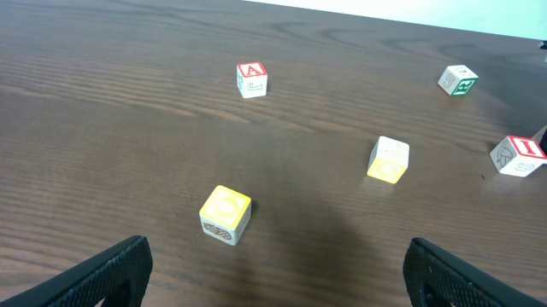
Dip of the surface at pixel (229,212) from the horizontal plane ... 3 deg
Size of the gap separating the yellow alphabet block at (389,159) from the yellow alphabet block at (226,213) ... 125 mm
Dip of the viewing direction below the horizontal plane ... 49 deg
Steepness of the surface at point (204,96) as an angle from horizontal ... 0 deg
